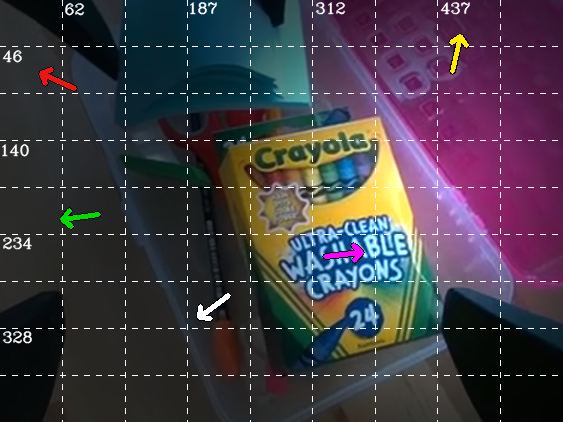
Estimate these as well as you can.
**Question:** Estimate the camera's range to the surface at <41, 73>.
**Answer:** 30.6 cm

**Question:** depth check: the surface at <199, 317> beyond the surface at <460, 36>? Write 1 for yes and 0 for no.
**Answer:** 0

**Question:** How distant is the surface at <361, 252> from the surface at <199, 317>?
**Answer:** 8.7 cm

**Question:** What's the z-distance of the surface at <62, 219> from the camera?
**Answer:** 27.0 cm

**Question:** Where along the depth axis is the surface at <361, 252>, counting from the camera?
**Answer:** 21.8 cm

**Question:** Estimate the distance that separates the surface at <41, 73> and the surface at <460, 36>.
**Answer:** 24.7 cm

